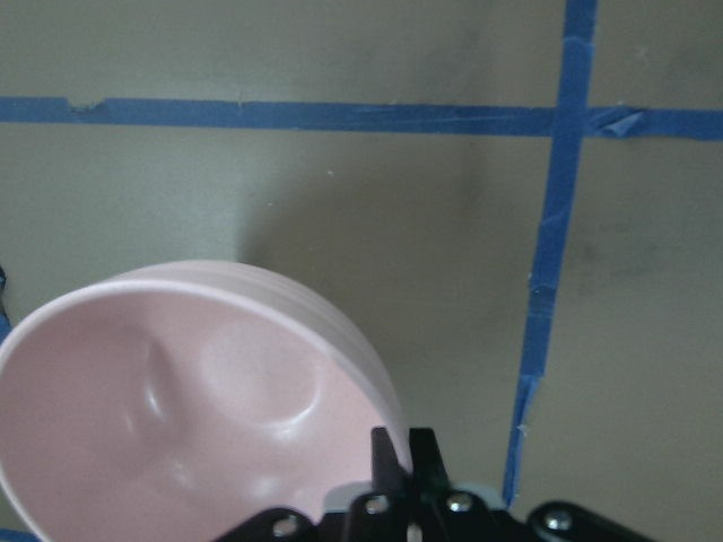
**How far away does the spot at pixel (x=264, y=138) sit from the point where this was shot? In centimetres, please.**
The spot at pixel (x=264, y=138) sits about 19.8 centimetres away.

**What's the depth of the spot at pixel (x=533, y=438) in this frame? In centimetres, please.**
Somewhere near 22.6 centimetres.

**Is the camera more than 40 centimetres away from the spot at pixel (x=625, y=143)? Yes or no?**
no

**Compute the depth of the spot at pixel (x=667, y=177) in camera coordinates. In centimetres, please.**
I'd estimate 18.2 centimetres.

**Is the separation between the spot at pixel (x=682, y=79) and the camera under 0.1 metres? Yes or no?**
no

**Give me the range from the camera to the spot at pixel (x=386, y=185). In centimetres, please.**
Estimated at 19.8 centimetres.

